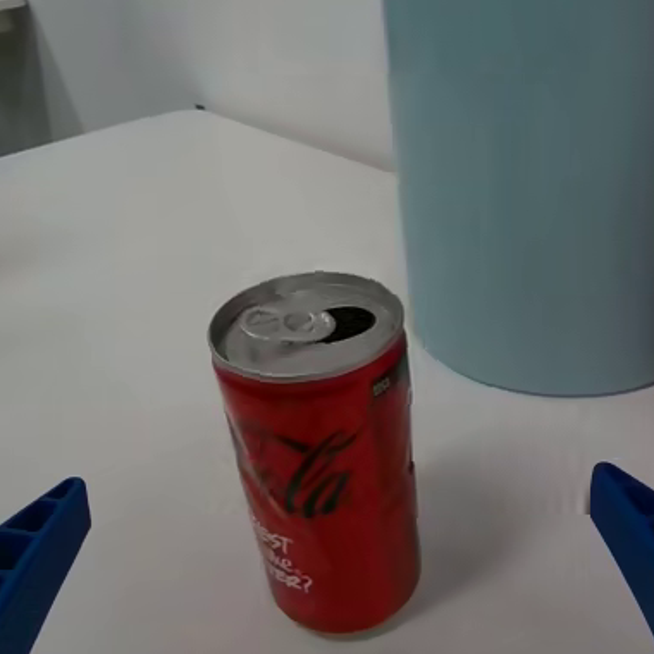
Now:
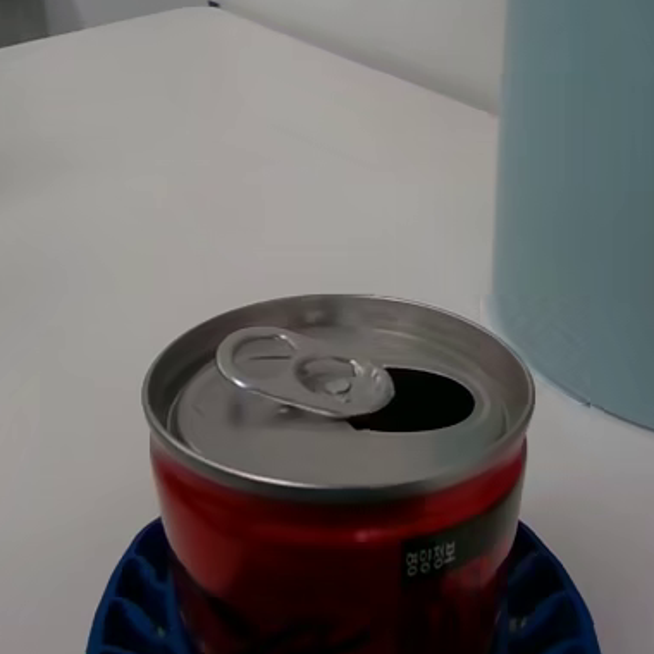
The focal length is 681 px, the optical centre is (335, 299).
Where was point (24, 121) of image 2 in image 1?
[44, 208]
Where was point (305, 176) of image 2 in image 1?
[273, 237]
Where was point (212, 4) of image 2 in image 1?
[198, 107]
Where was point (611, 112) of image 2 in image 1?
[448, 168]
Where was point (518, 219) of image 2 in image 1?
[412, 247]
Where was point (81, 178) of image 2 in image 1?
[94, 248]
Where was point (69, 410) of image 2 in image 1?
[96, 405]
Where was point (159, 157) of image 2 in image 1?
[156, 229]
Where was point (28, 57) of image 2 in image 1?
[42, 157]
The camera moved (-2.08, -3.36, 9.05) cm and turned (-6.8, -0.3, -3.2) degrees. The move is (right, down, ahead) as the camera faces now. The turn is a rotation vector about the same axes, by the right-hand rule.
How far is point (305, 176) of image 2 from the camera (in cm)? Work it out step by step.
Match in image 1: (273, 237)
Lens distortion: small
Without the rotation = (273, 237) rotated by (6.8, 0.3, 3.2) degrees = (281, 151)
Shift in y = 151 − 176 = -25 px
Pixels from centre = 151 − 299 = -148 px
Depth = (focal length × move down − pixels from centre × move ahead) / shift = (681 × (-3.36) − (-148) × 9.05) / (-25) = (-2288.16 − (-1339.4)) / (-25) = -948.76 / (-25) = 38.0 cm
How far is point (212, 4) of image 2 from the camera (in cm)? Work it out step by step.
Match in image 1: (198, 107)
Lens distortion: small
Without the rotation = (198, 107) rotated by (6.8, 0.3, 3.2) degrees = (210, 9)
Shift in y = 9 − 4 = 5 px, too small to triangulate
Depth ≈ 73.1 cm
